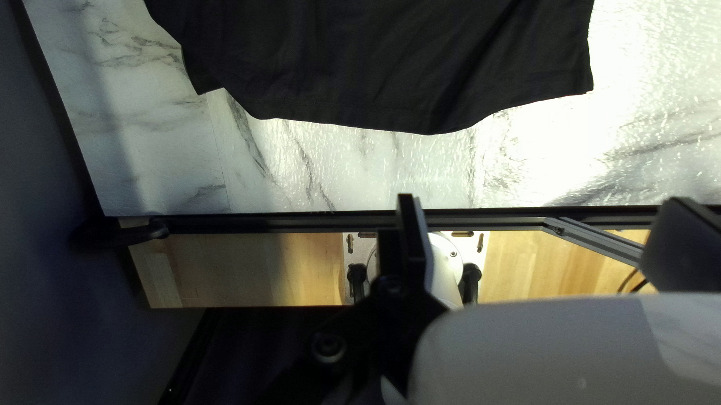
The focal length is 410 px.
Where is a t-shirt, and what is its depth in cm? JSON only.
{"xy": [391, 65], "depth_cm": 41.3}
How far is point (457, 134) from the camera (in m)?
0.46
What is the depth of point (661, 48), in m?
0.41
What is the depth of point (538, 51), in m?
0.40
